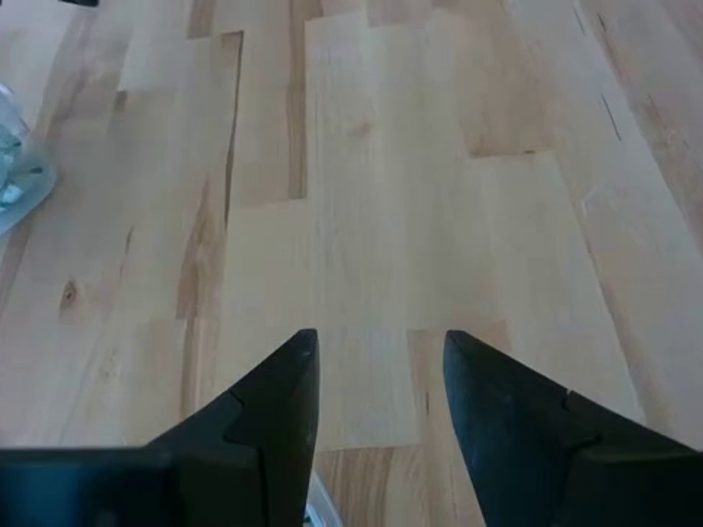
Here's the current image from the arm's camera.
At what distance from the camera does the spot at pixel x=668, y=147 appear? No need to be exact.
=> Approx. 0.24 m
Along the viewing direction, how far away is the spot at pixel x=514, y=287? No need to be exact.
=> Approx. 0.22 m
What's the camera's distance to the spot at pixel x=462, y=363? No need to be exact.
=> Approx. 0.09 m
Tell me how far into the scene the spot at pixel x=421, y=489 sits, measured from the camera. No need to be exact.
=> Approx. 0.18 m
Work out how far the spot at pixel x=359, y=284 is from the camera's viewpoint. No need to be exact.
=> Approx. 0.23 m
Report the depth value at the spot at pixel x=44, y=331. No need to be exact.
=> Approx. 0.23 m
Where along the depth axis is the spot at pixel x=500, y=189, counting from the camera? No need to be exact.
=> Approx. 0.24 m
